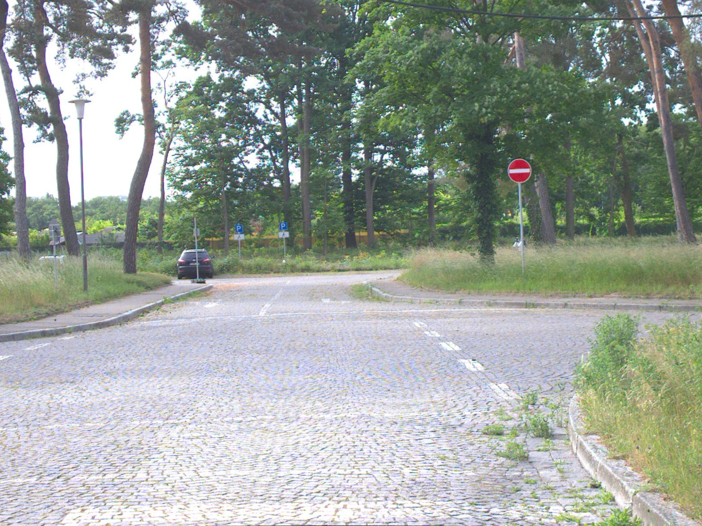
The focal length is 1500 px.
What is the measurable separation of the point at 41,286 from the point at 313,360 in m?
17.8

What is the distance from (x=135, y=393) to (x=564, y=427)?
540 centimetres

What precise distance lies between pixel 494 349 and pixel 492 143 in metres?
22.6

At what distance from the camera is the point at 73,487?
9431 mm

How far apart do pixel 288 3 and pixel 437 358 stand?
121ft

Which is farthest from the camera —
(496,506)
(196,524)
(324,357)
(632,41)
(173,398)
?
(632,41)

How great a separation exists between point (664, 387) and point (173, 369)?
920 cm

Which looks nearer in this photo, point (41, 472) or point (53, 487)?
point (53, 487)

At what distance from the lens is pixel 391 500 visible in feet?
28.8

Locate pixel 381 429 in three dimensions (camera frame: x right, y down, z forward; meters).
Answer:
(0.24, 1.31, 11.86)

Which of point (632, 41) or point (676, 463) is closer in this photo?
point (676, 463)

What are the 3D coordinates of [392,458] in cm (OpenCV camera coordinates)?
(28, 134, 1037)

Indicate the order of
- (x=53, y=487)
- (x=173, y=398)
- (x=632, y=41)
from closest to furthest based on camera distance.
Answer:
1. (x=53, y=487)
2. (x=173, y=398)
3. (x=632, y=41)

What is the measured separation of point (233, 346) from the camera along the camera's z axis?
70.8 ft

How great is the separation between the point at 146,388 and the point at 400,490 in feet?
22.8

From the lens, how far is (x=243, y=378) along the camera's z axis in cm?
1654

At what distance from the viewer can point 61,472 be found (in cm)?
1012

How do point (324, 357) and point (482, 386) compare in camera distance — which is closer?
point (482, 386)

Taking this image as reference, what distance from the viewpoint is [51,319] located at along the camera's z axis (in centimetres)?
3149

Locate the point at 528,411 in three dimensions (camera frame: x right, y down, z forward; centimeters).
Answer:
(153, 127, 1294)

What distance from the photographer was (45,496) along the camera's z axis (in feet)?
29.9

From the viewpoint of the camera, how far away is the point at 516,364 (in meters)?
17.6

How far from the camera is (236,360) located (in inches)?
749
